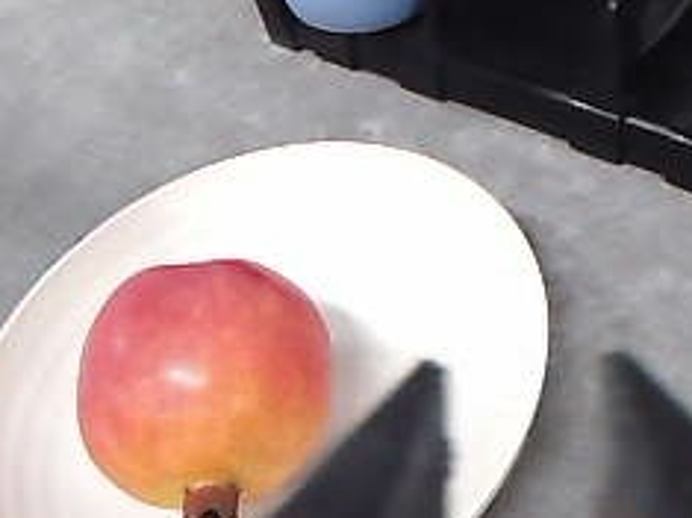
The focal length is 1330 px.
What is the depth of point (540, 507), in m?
0.416
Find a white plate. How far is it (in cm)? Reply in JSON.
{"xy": [410, 269], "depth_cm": 48.3}
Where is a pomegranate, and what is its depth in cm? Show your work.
Pixel: (207, 381)
Edge pixels: (126, 489), (285, 277)
Apparent span = √((285 − 126)² + (489 − 277)²) = 265 px
True span ≈ 7.9 cm
Depth = focal length × true span ÷ apparent span = 1330 × 7.9 ÷ 265 = 39.6 cm
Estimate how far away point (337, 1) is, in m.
0.505
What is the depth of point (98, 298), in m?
0.484
